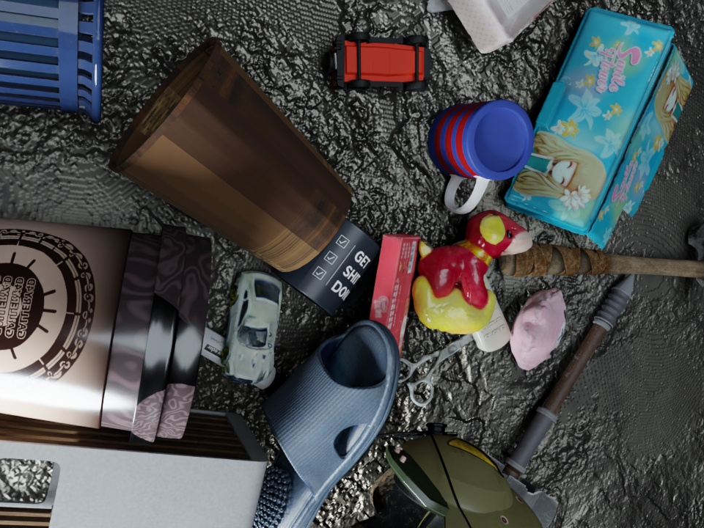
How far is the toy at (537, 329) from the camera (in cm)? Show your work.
Endpoints: (558, 288), (521, 369)
True span ≈ 9.5 cm
Apparent span = √((558 - 521)² + (369 - 288)²) = 89 px
Focal length ≈ 670 px
Depth = focal length · true span / apparent span = 670 · 9.5 / 89 = 71.5 cm
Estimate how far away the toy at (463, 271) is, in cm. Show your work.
Endpoints: (473, 215), (473, 333)
True span ≈ 11.9 cm
Apparent span = 333 - 215 = 118 px
Depth = focal length · true span / apparent span = 670 · 11.9 / 118 = 67.6 cm
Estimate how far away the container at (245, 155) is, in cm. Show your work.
Endpoints: (153, 94), (331, 241)
True span ≈ 19.5 cm
Apparent span = √((331 - 153)² + (241 - 94)²) = 231 px
Depth = focal length · true span / apparent span = 670 · 19.5 / 231 = 56.6 cm
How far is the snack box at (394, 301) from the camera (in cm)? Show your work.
Endpoints: (417, 236), (399, 353)
True span ≈ 11.7 cm
Apparent span = √((417 - 399)² + (353 - 236)²) = 118 px
Depth = focal length · true span / apparent span = 670 · 11.7 / 118 = 66.4 cm
